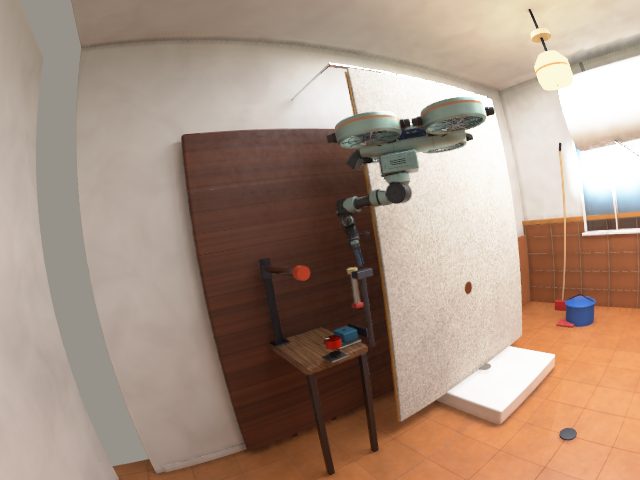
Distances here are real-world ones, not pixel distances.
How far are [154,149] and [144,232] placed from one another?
0.528 meters

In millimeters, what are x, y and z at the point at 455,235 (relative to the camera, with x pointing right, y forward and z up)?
(973, 2220, 32)

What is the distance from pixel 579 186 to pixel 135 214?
4462 mm

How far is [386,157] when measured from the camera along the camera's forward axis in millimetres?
1326

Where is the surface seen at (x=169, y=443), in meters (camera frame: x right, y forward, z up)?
(-1.024, 1.771, -1.385)

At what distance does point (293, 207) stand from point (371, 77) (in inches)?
39.76

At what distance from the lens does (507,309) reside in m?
2.582

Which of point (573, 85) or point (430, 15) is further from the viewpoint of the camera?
point (573, 85)

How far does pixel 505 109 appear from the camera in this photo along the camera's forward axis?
12.505ft

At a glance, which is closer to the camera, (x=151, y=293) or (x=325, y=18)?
(x=151, y=293)

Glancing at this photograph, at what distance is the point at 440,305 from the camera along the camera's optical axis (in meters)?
2.122

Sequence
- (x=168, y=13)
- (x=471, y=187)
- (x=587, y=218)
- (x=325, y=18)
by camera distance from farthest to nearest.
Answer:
(x=587, y=218), (x=471, y=187), (x=325, y=18), (x=168, y=13)

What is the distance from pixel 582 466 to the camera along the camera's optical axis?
3.541 ft

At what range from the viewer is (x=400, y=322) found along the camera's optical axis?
1940mm

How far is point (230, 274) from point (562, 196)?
155.71 inches

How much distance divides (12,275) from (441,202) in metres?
2.559

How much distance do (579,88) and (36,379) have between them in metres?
4.819

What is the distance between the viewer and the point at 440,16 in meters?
2.046

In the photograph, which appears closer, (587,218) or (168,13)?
(168,13)

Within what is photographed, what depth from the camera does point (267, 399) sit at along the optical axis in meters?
2.047

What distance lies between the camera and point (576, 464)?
1.117 meters

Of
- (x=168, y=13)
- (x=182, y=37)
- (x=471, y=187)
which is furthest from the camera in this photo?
(x=471, y=187)

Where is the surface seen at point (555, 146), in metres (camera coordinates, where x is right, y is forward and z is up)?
(2.983, 3.295, 1.184)
